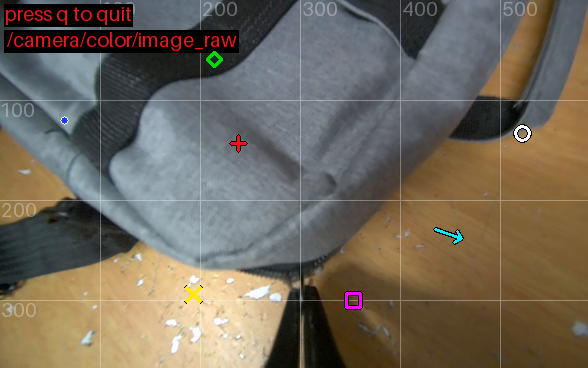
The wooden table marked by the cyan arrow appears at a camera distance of 11 cm.
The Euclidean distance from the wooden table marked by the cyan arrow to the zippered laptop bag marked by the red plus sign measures 12 cm.
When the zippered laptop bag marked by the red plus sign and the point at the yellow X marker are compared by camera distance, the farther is the point at the yellow X marker.
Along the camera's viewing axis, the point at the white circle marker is 12 cm out.
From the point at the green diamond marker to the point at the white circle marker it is 18 cm.
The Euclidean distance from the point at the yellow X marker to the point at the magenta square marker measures 9 cm.
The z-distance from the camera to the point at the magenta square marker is 11 cm.
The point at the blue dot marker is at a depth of 9 cm.
